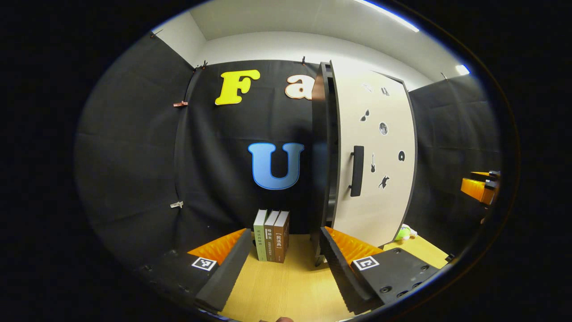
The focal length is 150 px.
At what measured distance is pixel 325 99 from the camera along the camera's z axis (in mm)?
424

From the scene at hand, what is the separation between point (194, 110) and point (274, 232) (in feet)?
2.959

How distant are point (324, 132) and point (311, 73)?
0.704m

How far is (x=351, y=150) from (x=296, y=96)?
66.5 centimetres

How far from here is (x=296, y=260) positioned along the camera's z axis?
53.4 cm

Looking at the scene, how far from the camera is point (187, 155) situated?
0.713 m

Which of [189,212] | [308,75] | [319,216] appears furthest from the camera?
[308,75]

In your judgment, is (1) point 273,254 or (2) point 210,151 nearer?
(1) point 273,254

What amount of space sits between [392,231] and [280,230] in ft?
1.549

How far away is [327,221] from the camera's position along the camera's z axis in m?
0.446

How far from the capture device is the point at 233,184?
0.814 m

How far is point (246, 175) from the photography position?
32.93 inches

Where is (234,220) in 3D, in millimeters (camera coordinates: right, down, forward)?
(-337, 434, 832)

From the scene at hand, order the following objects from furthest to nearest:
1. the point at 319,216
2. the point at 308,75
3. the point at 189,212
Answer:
1. the point at 308,75
2. the point at 189,212
3. the point at 319,216

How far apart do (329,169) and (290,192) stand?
1.577 feet

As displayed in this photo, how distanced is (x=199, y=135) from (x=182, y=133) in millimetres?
119

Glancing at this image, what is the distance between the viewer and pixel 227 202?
0.807m

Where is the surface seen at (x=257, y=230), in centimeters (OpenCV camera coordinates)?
(-11.2, 31.4, 50.8)

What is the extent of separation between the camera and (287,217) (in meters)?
0.592

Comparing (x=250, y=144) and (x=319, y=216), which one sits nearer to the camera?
(x=319, y=216)

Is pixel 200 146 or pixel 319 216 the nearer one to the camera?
pixel 319 216

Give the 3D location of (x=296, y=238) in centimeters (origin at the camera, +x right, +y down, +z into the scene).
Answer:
(6.5, 52.5, 75.3)

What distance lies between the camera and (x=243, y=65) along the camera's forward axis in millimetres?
783
